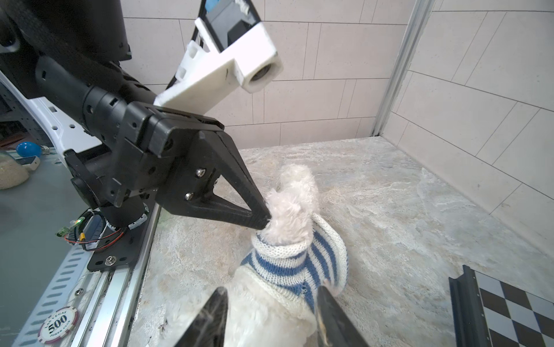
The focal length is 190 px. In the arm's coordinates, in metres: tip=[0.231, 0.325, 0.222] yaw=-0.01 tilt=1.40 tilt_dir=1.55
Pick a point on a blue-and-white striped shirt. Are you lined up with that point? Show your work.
Blue-and-white striped shirt: at (299, 264)
Going straight down, the gripper lands: below the image
Gap right in the image ~ 0.031 m
Gap up in the image ~ 0.050 m
Image right, in the arm's axes = (cos(yaw), sin(yaw)) = (cos(-0.01), sin(-0.01)) = (1.000, -0.010)
Image up, in the arm's axes = (-sin(yaw), cos(yaw)) = (0.010, 1.000)
Move = gap right * image right + gap up * image up = 0.031 * (1.000, -0.010) + 0.050 * (0.010, 1.000) = (0.032, 0.050) m
Target = tip + move = (0.231, 0.325) + (0.032, 0.050) = (0.263, 0.375) m
Length of the move = sqrt(0.032**2 + 0.050**2) = 0.059 m
Lined up (within 0.02 m)? 0.059 >= 0.02, so no
